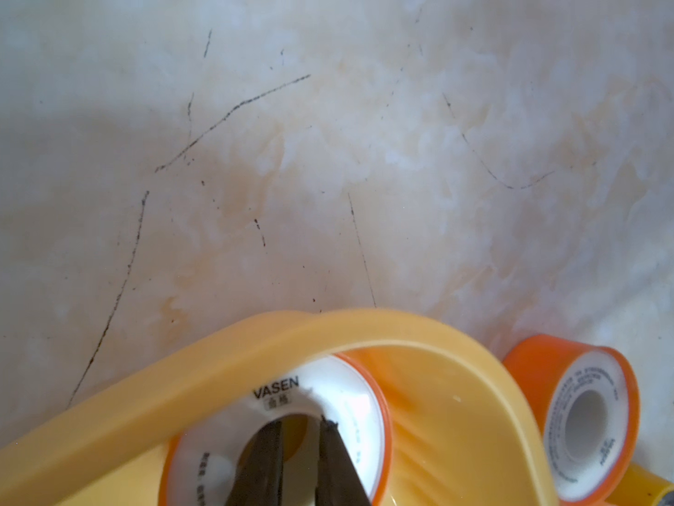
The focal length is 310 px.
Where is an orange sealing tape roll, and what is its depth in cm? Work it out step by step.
Pixel: (577, 383)
Edges: (556, 337), (616, 485)
Size in pixels = sqrt((616 - 556)^2 + (485 - 337)^2) = 160 px
True size: about 7.5 cm
Distance from the camera = focal length * true size / size in pixels = 310 * 7.5 / 160 = 14.5 cm
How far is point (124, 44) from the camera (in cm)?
9.2
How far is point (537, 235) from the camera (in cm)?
15.1
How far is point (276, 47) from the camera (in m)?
0.107
